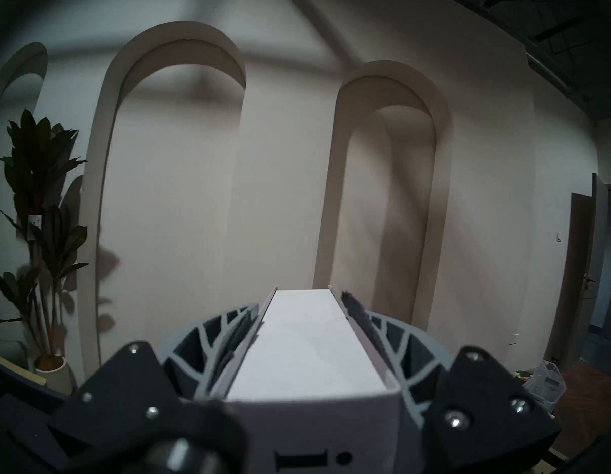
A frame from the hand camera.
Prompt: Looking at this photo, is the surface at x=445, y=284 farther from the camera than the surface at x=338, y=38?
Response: Yes

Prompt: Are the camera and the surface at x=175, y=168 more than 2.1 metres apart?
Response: No

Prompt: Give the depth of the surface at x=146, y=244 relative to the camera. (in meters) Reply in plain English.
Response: The distance from the camera to the surface at x=146, y=244 comes out to 1.37 metres.

